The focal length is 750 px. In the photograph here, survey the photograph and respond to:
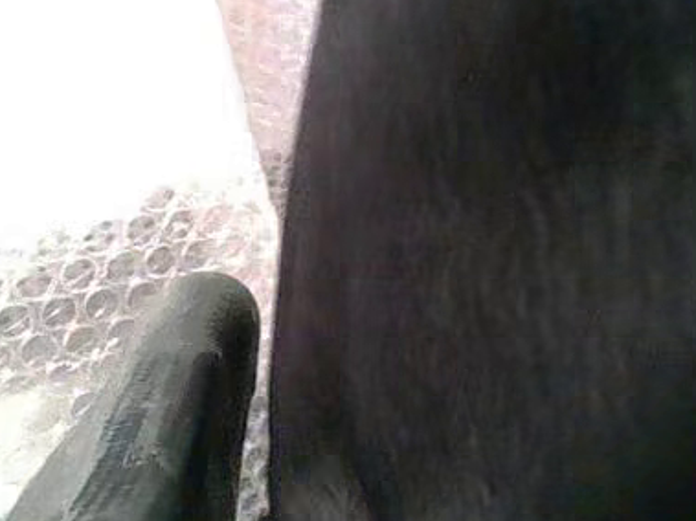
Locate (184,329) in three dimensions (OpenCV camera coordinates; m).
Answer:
(-0.018, 0.008, 0.085)

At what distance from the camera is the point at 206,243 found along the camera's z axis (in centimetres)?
18.8

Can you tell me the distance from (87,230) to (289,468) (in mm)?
96

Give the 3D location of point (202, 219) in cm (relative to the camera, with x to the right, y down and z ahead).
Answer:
(-3.6, -1.0, 18.7)

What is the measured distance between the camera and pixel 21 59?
15.6 centimetres

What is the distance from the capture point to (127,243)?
174 mm

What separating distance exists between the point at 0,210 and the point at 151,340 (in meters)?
0.094

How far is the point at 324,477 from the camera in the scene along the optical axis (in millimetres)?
90

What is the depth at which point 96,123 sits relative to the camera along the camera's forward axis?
16.7cm

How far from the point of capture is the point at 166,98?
0.585 feet

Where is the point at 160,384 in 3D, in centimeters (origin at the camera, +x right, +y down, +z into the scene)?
(-1.8, 1.2, 7.3)

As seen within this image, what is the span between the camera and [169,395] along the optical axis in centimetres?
7.1

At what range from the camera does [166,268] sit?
18.1cm

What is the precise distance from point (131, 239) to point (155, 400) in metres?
0.111

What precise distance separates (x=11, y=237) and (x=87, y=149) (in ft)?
0.082

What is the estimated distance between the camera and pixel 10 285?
0.161 m

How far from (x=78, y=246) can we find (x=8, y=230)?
1.5 centimetres

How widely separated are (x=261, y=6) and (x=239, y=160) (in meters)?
0.052
